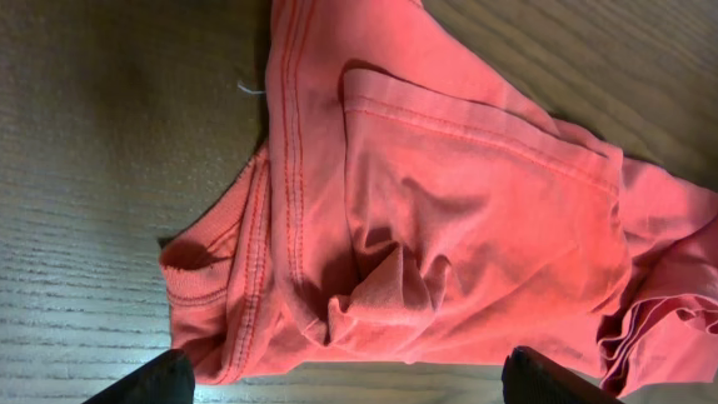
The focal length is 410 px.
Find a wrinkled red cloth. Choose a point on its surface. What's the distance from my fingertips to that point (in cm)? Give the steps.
Where the fingertips would meet: at (345, 369), depth ≈ 9.5 cm
Wrinkled red cloth: at (434, 230), depth ≈ 19.9 cm
Ahead = object depth - fingertip depth = 19.9 - 9.5 = 10.4 cm
Right of the fingertips ≈ 4.2 cm
Down from the fingertips ≈ -3.1 cm
Distance = √(ahead² + right² + down²) = √(10.4² + 4.2² + (-3.1)²) = 11.6 cm
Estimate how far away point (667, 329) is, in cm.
32.6
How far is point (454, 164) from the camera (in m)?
0.204
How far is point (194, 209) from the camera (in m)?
0.175
